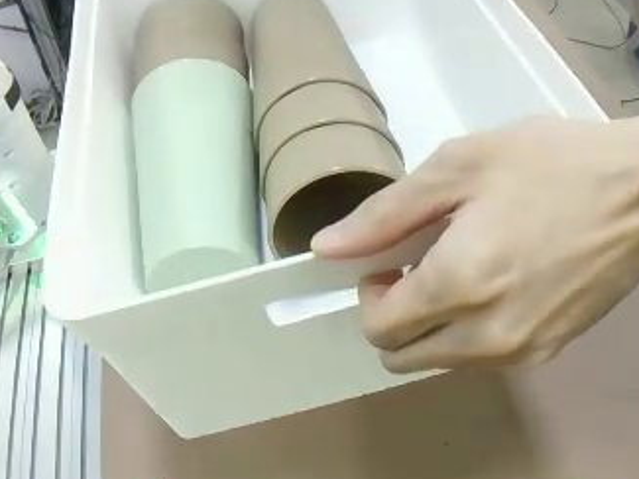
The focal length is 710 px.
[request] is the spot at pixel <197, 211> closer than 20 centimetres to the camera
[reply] No
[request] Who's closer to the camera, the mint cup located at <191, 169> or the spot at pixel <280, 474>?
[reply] The mint cup located at <191, 169> is closer.
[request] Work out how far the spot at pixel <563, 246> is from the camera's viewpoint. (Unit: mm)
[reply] Estimated at 246 millimetres.
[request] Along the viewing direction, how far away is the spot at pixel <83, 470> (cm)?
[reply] Close to 68.8 centimetres.
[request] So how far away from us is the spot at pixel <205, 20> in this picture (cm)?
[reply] The depth is 51.1 centimetres.
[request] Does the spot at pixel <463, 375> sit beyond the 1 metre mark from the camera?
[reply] No
